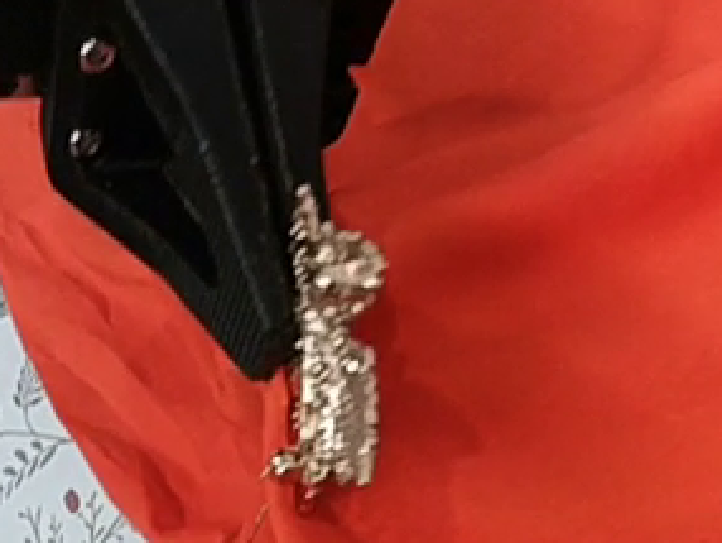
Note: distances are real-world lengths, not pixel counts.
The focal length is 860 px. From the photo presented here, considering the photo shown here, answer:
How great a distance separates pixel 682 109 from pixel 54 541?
0.20 meters

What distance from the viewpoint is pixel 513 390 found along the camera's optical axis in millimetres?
169

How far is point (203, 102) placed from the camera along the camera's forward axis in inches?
4.80

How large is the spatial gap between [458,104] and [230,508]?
11.6 centimetres

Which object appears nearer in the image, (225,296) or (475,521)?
(225,296)

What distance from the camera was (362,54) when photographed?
7.55 inches

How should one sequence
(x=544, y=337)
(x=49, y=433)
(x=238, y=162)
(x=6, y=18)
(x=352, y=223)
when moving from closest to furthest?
(x=238, y=162) → (x=6, y=18) → (x=544, y=337) → (x=352, y=223) → (x=49, y=433)

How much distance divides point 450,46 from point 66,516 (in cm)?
17.0

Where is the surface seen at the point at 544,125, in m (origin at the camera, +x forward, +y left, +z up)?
(0.201, -0.044, 0.035)

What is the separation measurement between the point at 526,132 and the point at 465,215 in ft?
0.09

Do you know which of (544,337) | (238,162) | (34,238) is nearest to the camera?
(238,162)

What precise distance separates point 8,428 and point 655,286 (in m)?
0.20

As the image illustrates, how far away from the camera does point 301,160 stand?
0.410 ft

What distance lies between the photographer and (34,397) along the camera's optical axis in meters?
0.26

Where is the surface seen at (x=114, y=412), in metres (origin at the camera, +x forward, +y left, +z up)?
(0.232, 0.069, -0.039)

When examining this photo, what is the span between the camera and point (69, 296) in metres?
0.27

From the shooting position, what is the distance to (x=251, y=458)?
19.7 centimetres

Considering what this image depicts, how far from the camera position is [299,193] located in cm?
12.3

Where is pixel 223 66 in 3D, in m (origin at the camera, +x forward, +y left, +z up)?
(0.125, 0.020, 0.030)

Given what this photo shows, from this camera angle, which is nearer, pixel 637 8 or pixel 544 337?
pixel 544 337

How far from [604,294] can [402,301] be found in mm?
46

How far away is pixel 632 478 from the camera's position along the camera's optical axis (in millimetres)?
146

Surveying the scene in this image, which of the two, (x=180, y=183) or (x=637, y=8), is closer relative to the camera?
(x=180, y=183)
